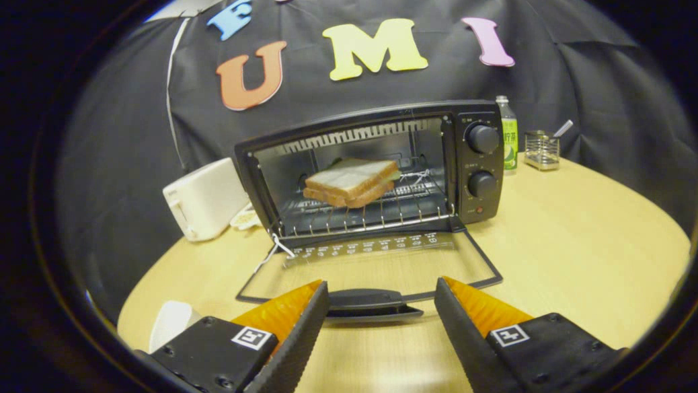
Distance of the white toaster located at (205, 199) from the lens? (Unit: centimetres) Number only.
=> 39.5
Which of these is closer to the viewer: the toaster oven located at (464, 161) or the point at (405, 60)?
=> toaster oven located at (464, 161)
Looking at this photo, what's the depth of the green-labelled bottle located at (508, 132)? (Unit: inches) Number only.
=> 13.7
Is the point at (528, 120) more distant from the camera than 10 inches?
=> Yes.
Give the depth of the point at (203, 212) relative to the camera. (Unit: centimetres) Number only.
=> 39.1
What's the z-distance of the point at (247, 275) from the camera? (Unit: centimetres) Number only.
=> 27.2
